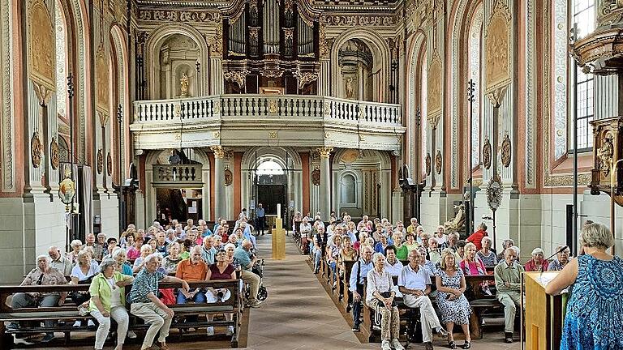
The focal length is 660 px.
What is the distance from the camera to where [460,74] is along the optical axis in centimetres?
1886

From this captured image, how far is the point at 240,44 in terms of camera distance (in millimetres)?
23734

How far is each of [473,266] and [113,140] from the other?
14842mm

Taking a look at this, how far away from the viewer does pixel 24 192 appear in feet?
42.1

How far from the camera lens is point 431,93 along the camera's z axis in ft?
70.9

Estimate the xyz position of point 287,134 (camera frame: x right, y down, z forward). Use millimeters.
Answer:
(-812, -1391, 22312)

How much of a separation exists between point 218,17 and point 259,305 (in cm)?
1528

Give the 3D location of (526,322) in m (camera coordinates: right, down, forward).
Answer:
(1.88, 1.29, 5.77)

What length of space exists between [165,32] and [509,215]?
1606cm

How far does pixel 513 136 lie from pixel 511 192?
1272 millimetres

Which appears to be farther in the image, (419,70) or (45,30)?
(419,70)

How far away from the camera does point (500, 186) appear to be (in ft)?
48.7

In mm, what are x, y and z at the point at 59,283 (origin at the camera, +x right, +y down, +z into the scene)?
(-3815, 1652, 9953)

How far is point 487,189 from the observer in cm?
1555

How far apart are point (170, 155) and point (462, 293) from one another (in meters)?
19.9

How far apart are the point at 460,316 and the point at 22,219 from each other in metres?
8.51

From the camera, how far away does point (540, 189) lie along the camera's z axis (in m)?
13.9

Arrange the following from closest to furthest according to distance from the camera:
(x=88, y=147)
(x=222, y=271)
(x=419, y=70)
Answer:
1. (x=222, y=271)
2. (x=88, y=147)
3. (x=419, y=70)

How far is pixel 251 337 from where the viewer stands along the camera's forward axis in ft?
31.9

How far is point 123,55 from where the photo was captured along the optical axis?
23.4 metres

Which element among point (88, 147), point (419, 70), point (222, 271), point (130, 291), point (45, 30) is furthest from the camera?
point (419, 70)

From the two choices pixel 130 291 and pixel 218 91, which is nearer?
pixel 130 291

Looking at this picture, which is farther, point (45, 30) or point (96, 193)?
point (96, 193)
